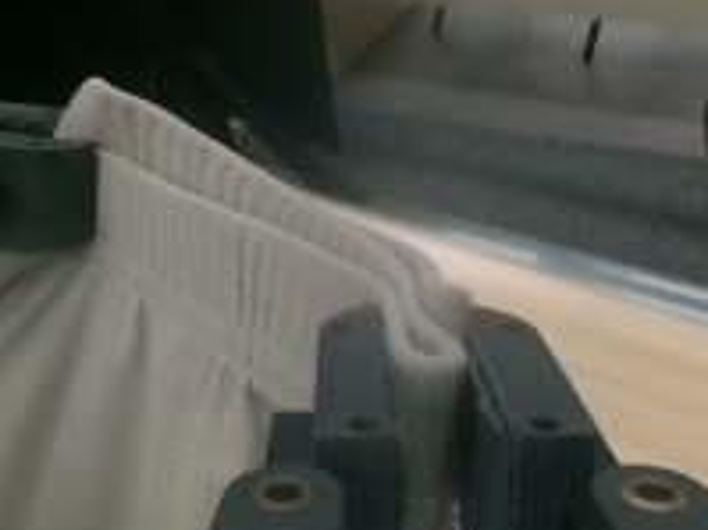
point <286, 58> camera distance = 1.35 m
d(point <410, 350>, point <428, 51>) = 1.92 m
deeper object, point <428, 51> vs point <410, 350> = point <428, 51>
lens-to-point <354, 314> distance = 0.11 m
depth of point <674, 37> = 1.76 m
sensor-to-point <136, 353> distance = 0.15 m
